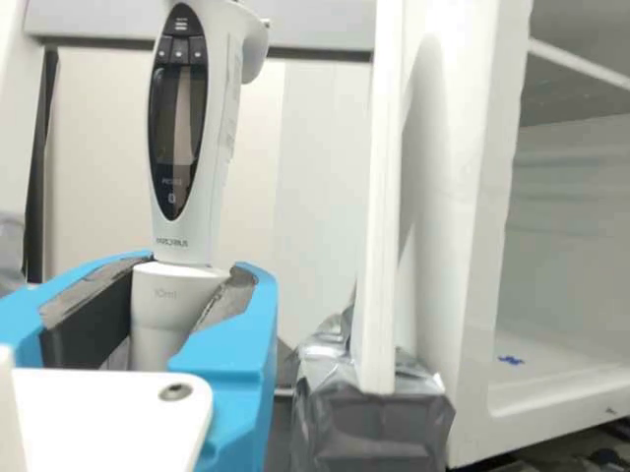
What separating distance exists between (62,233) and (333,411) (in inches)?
42.75

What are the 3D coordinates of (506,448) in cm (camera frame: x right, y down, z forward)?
(14.3, 16.3, 33.1)

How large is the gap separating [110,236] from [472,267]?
1.045m

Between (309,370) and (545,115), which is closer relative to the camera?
(309,370)

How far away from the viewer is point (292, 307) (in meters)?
0.527

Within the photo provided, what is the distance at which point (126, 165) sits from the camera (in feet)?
3.686

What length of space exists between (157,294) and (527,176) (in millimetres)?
568

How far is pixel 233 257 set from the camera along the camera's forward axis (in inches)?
42.58

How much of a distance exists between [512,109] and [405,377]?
195 mm

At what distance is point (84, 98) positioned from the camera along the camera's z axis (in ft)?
3.624

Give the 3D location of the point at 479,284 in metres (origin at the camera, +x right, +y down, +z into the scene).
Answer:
(0.112, 0.034, 0.299)

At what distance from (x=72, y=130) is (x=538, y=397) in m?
1.175

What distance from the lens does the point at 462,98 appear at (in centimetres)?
30.1

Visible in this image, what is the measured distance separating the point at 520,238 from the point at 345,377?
1.375 feet

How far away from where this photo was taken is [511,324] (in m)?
0.570

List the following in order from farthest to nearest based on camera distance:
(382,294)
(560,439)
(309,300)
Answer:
(309,300), (560,439), (382,294)

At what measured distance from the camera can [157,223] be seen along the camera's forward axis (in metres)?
0.120

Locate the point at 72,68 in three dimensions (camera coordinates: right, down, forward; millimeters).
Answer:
(-622, -424, 1097)

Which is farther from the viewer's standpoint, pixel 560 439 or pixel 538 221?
pixel 538 221

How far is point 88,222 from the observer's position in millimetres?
1114

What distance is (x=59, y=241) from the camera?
111.0cm

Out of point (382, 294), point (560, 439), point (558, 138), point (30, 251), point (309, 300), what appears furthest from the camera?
point (30, 251)

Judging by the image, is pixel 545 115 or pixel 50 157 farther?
pixel 50 157
